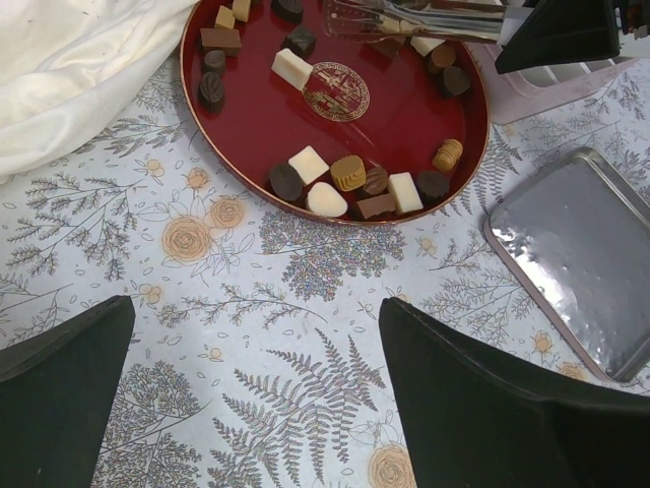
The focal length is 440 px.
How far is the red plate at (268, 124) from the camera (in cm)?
40.3
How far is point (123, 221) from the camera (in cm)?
34.5
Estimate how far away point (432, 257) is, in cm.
39.0
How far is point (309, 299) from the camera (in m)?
0.354
